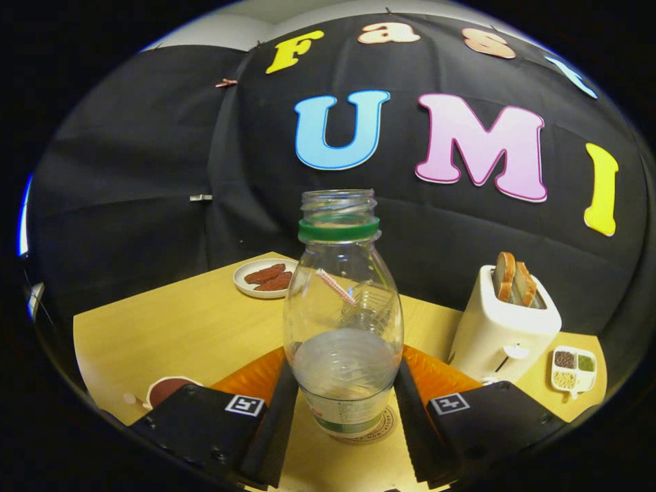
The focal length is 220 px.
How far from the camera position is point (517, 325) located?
0.154 meters

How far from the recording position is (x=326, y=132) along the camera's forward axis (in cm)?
60.1

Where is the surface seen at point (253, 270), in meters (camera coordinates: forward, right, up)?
(0.616, -0.216, -0.080)

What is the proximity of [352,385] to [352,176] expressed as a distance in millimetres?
586

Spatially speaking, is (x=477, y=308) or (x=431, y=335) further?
(x=431, y=335)

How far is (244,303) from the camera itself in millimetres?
471

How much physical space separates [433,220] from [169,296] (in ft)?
2.365

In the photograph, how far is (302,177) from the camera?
684 millimetres

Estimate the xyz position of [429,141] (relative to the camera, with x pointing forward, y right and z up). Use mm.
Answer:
(454, 242, 301)

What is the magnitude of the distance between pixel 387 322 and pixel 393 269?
516 mm

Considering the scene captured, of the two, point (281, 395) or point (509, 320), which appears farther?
point (509, 320)

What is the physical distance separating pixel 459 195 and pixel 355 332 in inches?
19.67

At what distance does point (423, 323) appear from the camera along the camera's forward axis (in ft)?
1.244

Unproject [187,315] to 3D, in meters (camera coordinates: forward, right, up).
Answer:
(0.400, -0.313, -0.168)

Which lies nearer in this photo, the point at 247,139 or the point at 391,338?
the point at 391,338

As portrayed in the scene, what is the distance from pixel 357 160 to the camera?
0.569m

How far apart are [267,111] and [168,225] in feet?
2.256

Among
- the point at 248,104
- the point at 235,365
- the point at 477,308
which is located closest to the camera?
the point at 477,308

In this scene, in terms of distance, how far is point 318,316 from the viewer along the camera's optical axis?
0.293ft

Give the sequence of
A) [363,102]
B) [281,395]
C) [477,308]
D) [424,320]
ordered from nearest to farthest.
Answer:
1. [281,395]
2. [477,308]
3. [424,320]
4. [363,102]

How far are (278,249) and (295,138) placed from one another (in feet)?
1.527

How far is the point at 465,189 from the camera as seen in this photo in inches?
17.24

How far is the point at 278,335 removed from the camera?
1.176ft
